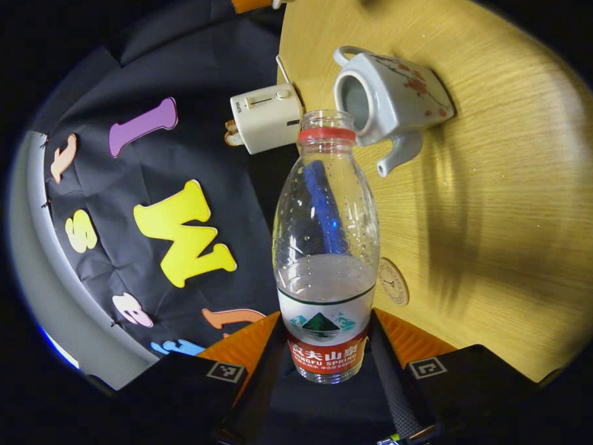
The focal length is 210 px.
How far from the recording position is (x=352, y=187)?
9.0 cm

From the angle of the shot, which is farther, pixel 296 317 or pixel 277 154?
pixel 277 154

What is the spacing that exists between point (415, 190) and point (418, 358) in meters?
0.202

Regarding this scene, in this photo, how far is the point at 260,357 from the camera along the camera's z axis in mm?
79

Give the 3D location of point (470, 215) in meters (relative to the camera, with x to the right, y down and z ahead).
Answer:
(0.149, -0.007, 0.133)

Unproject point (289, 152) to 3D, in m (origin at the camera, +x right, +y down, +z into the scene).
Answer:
(-0.026, -0.238, 0.595)

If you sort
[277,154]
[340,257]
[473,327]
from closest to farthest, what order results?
[340,257] < [473,327] < [277,154]

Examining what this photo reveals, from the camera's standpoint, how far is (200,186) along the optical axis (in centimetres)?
58.9

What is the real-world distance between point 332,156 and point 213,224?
0.590 m

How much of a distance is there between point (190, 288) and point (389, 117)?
31.37 inches

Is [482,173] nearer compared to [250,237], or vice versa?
[482,173]

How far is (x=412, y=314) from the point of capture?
0.972 ft

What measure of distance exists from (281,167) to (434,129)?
500 millimetres

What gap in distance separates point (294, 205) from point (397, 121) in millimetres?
80

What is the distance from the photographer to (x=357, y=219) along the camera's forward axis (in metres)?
0.089

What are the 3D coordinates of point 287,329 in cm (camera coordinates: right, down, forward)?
(-0.8, 7.3, 11.0)

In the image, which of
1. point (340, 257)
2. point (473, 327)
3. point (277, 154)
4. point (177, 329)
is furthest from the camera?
point (177, 329)

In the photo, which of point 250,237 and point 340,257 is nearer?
point 340,257

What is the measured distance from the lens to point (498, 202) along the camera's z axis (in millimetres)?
97

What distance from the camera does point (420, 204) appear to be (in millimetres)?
205

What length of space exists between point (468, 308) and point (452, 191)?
0.503ft

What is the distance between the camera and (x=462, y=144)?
0.113 m

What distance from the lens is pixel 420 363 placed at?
0.053 metres
